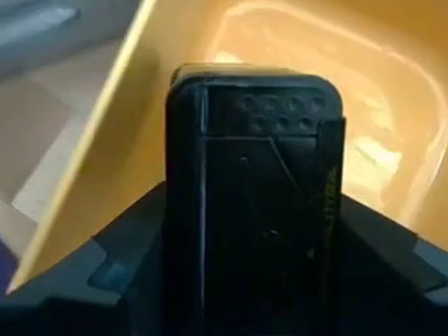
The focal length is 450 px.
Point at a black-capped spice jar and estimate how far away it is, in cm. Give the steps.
Location: (255, 180)
Edge pixels: (165, 218), (334, 223)
Span in the image = √((334 − 165)² + (223 − 218)²) = 169 px
Real span ≈ 3.1 cm
Distance from the camera = focal length × real span ÷ span in the image = 450 × 3.1 ÷ 169 = 8.3 cm
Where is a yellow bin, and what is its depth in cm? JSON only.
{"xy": [317, 55], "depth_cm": 19.8}
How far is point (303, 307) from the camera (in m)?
0.08
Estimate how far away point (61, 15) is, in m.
0.20
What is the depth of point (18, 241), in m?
0.19
